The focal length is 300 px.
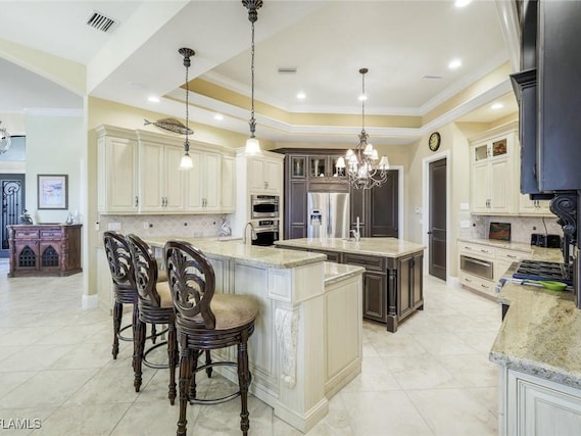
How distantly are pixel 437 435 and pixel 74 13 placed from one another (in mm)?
4549

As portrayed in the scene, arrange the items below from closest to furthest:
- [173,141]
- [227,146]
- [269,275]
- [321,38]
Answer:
[269,275] → [321,38] → [173,141] → [227,146]

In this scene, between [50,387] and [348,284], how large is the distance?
2.37m

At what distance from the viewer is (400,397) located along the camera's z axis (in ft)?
7.08

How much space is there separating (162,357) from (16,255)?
17.7 feet

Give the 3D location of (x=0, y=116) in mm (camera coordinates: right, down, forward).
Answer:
(-6376, -2225, 6847)

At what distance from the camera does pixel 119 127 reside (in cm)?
421

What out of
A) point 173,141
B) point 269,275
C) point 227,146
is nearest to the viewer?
point 269,275

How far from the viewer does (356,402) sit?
211 centimetres

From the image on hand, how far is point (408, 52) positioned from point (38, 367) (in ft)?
16.5

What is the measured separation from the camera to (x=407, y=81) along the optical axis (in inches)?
182

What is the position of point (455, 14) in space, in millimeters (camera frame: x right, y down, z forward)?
(1656, -2031, 3004)

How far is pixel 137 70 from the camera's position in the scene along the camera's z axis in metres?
3.33

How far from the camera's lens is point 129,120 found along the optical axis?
4.41 m

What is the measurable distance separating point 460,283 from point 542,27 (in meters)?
4.58

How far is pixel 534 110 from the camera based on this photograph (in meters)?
1.54

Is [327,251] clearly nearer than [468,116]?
Yes

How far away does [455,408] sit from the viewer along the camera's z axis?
6.64 feet

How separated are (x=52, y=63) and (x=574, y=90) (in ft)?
16.4

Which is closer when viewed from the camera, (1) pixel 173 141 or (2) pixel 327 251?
(2) pixel 327 251

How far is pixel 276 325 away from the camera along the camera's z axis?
1.83 meters

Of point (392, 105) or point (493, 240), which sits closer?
point (493, 240)

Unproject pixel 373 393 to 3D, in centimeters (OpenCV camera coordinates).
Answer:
(61, 128, 221)
